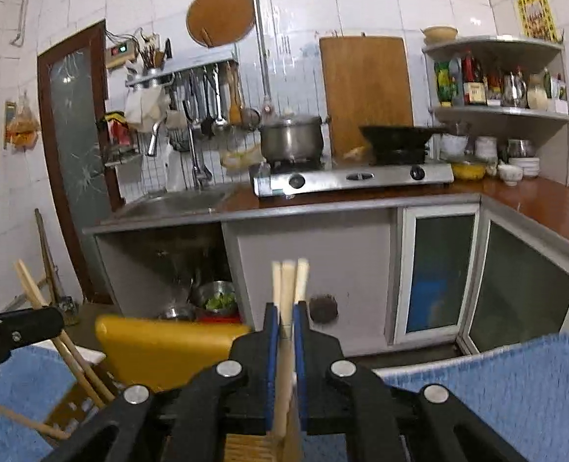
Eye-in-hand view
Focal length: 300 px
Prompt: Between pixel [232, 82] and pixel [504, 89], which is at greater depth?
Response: pixel [232, 82]

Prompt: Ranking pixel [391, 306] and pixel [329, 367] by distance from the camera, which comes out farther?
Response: pixel [391, 306]

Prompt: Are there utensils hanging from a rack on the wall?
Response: Yes, there are.

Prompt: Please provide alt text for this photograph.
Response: A kitchen with a tiled wall, a cooking pot on a stove and a robot's gripper in the foreground.

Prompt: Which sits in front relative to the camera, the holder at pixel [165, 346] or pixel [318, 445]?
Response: the holder at pixel [165, 346]

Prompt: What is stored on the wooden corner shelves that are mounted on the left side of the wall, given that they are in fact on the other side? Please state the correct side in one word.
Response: Right.

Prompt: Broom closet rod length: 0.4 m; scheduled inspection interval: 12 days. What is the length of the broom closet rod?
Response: The broom closet rod is 0.4 m long.

